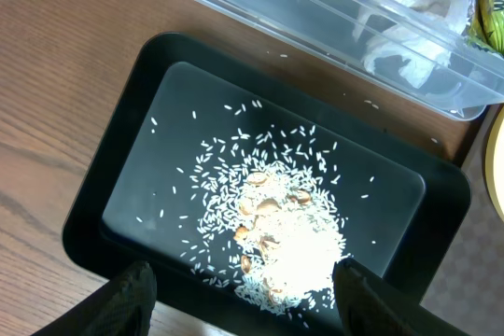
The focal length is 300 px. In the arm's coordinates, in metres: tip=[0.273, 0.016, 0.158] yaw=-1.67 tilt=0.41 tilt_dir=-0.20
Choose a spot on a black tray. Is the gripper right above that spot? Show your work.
Black tray: pixel (188, 78)
Going straight down, the gripper lands at: (231, 199)
Error right in the image ≈ -0.037 m
Error up in the image ≈ 0.102 m
Image right, in the arm's axes = (cos(yaw), sin(yaw)) = (cos(-1.67), sin(-1.67)) = (-0.099, -0.995)
Image up, in the arm's axes = (-sin(yaw), cos(yaw)) = (0.995, -0.099)
Move = error right × image right + error up × image up = -0.037 × (-0.099, -0.995) + 0.102 × (0.995, -0.099) = (0.105, 0.027) m
New position = tip + move = (0.273, 0.016) + (0.105, 0.027) = (0.378, 0.043) m
Length of the move = √(0.105² + 0.027²) = 0.108 m
Lined up (within 0.02 m)? 0.108 ≥ 0.02, so no
